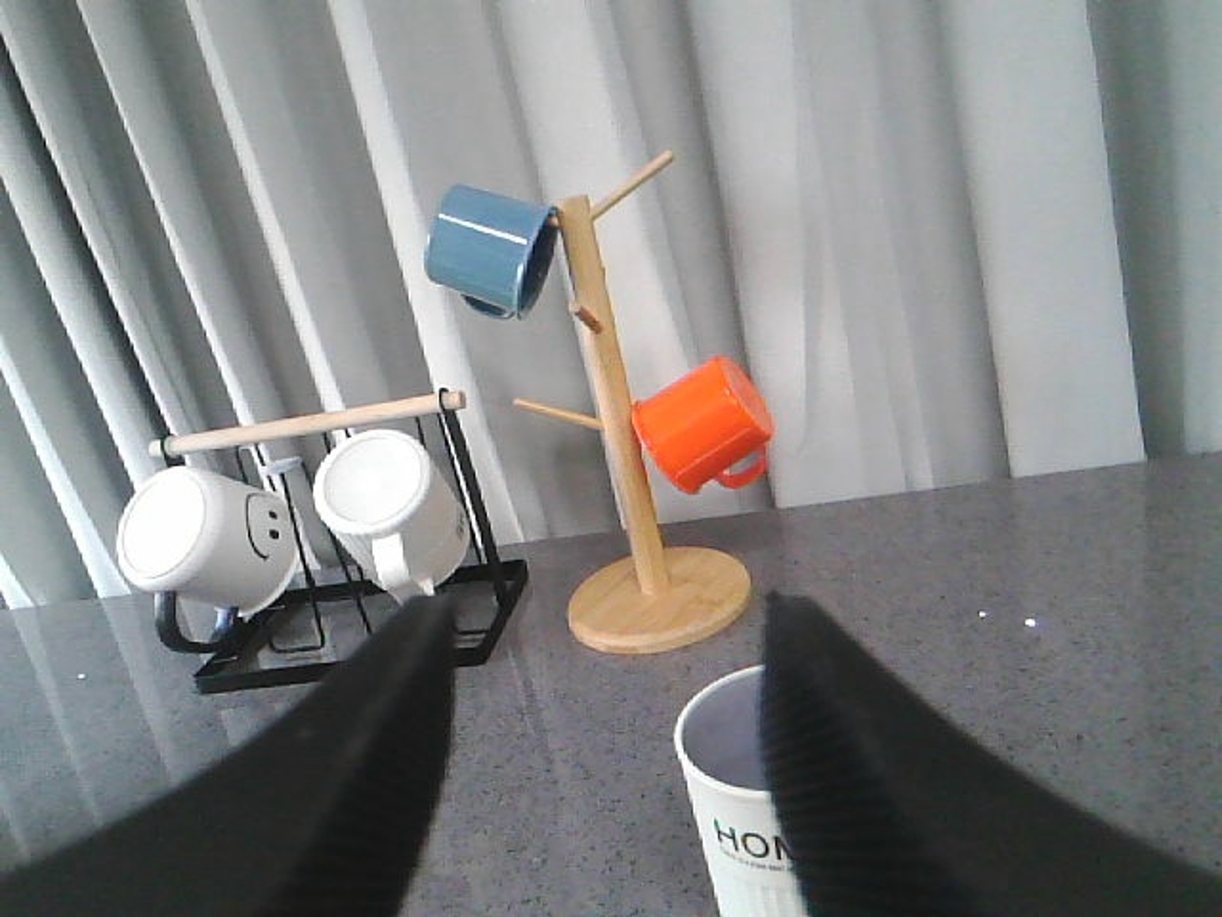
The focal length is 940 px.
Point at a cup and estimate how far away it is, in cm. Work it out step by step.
Pixel: (205, 535)
Endpoints: (195, 599), (223, 478)
Apparent size = √((223 − 195)² + (599 − 478)²) = 124 px
Real size ≈ 8.5 cm
Depth = focal length × real size ÷ apparent size = 940 × 8.5 ÷ 124 = 64.4 cm
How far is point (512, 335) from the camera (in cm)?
79.2
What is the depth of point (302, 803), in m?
0.070
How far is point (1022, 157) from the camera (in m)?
0.655
